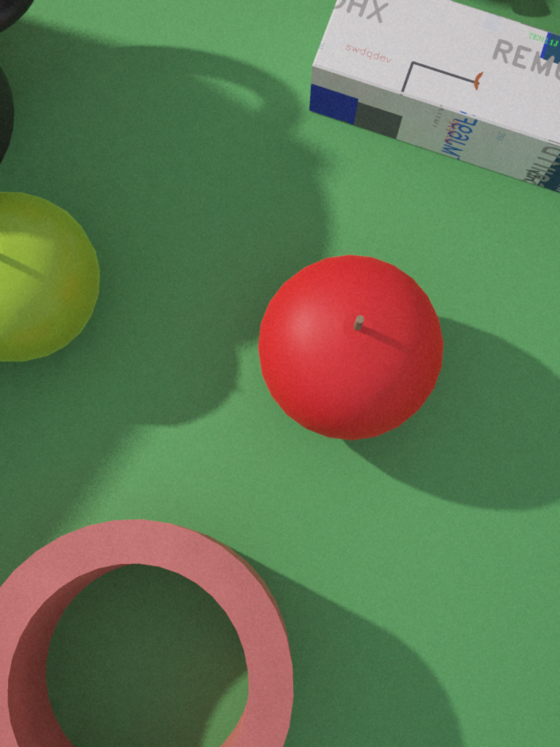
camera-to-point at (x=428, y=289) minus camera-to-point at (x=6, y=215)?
5.2 centimetres
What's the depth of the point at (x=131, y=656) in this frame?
33.2 centimetres
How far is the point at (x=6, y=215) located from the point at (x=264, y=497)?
13.8 centimetres
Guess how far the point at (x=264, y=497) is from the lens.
34.3 centimetres
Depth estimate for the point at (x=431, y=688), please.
33.0 centimetres
